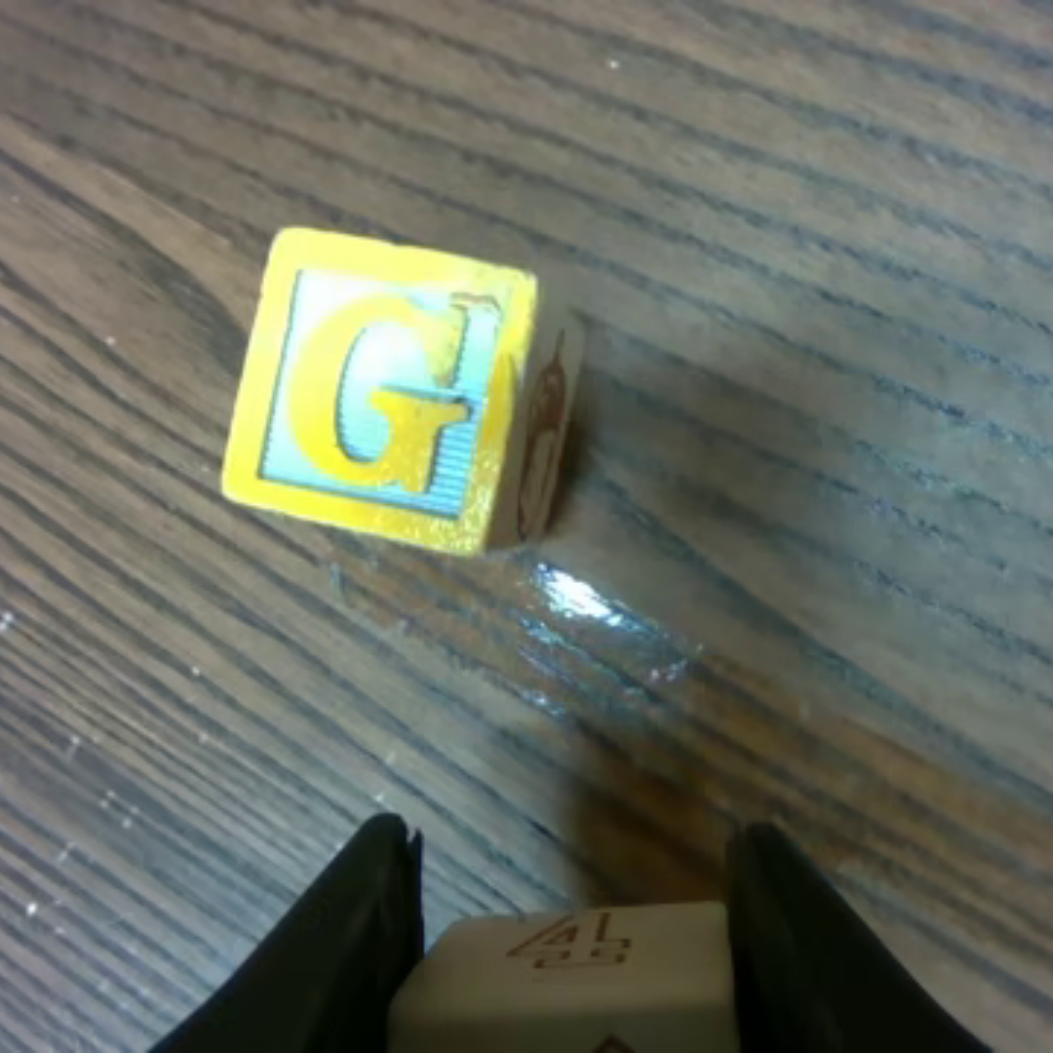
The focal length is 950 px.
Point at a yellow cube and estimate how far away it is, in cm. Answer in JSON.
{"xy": [413, 355], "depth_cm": 9.7}
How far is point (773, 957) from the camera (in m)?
0.074
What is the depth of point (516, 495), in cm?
10.4
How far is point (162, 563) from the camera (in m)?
0.133
